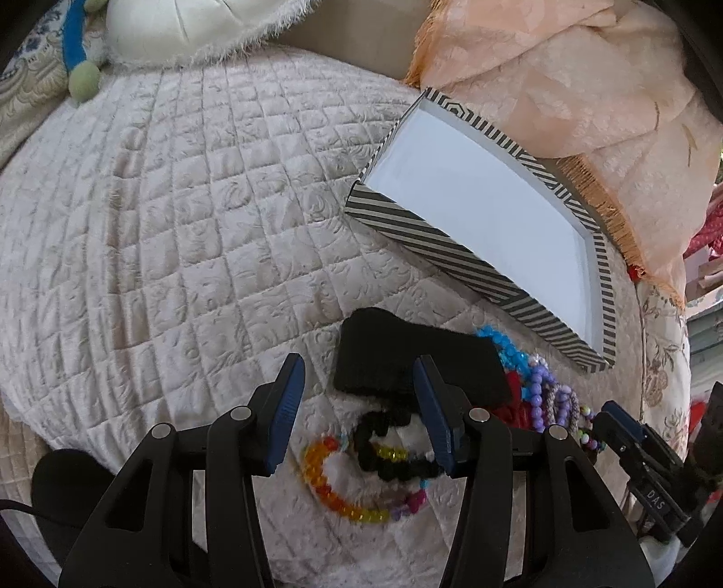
Q: Estimate the camera's range to the surface at (489, 302). Use a full sentence.
A: The camera sees the surface at (489, 302) at a depth of 21.5 cm.
Q: From the camera's point of view, how much farther is the surface at (392, 133) than the surface at (194, 203)? Use a full sentence.
A: The front-to-back separation from the surface at (194, 203) back to the surface at (392, 133) is 4.7 cm.
Q: quick q: the surface at (189, 252) farther from cam than the surface at (180, 498)?
A: Yes
